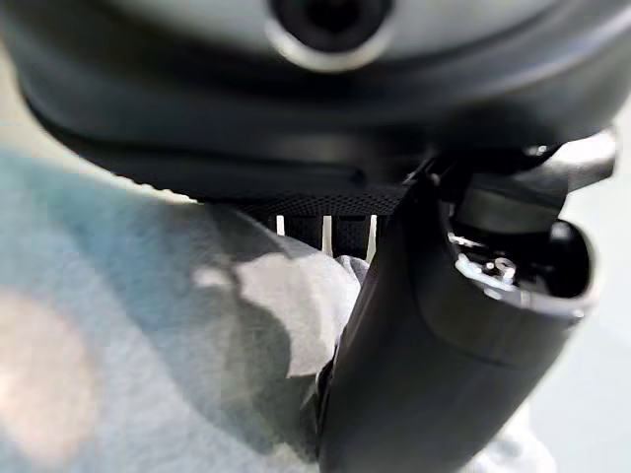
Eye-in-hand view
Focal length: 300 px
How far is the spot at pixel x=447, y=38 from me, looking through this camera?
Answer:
0.040 metres
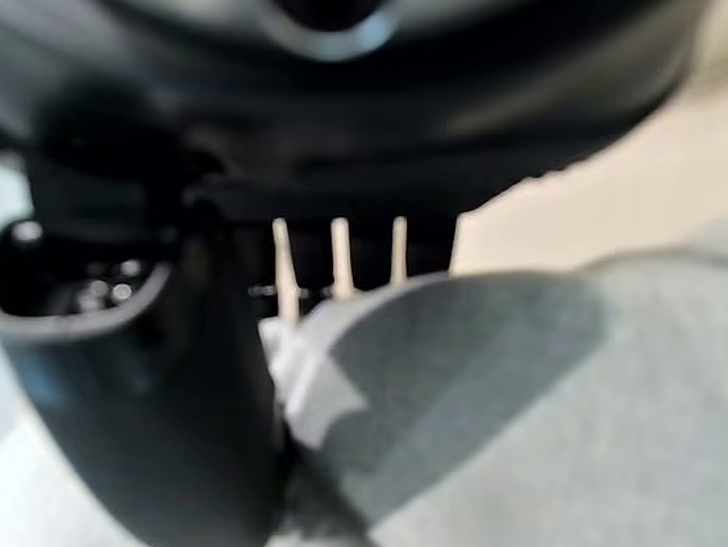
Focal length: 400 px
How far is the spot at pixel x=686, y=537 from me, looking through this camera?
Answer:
0.062 metres
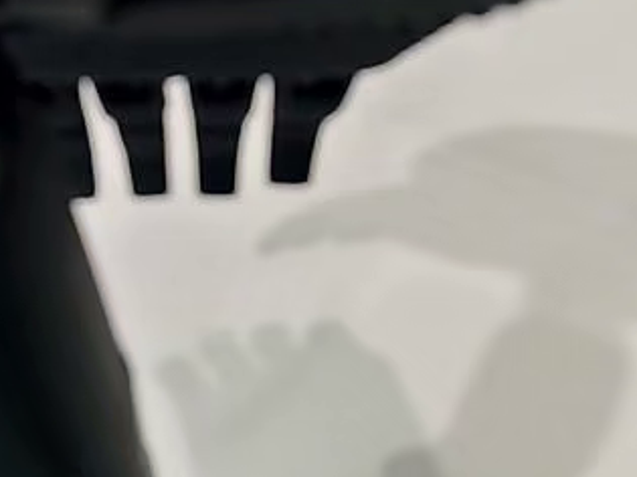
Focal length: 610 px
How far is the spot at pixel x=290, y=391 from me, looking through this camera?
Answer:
0.274 metres
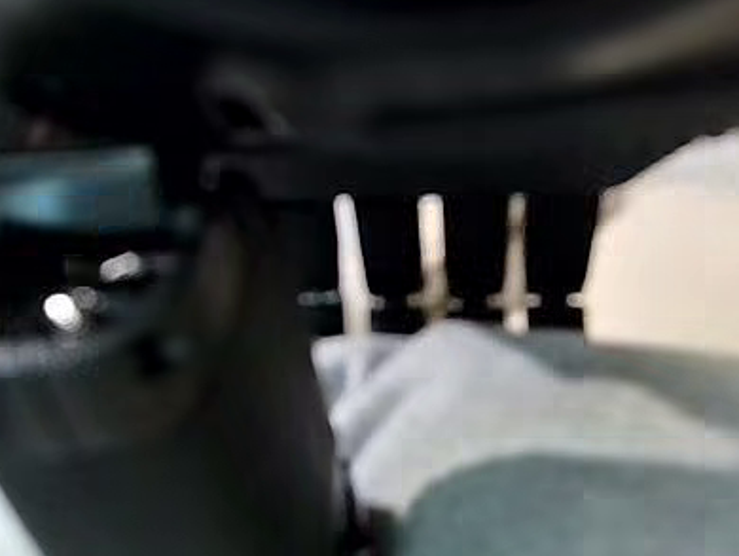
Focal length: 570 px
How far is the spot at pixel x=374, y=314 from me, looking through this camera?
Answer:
0.136 metres
